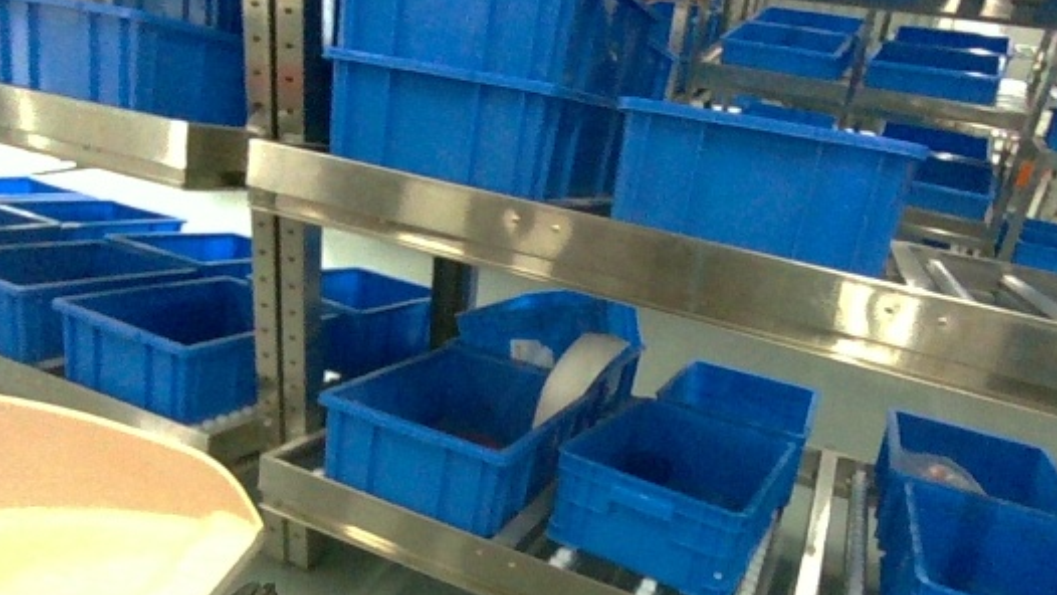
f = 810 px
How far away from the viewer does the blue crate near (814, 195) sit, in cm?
93.0 cm
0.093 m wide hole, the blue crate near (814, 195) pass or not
nope
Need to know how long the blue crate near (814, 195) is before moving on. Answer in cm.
32.9 cm
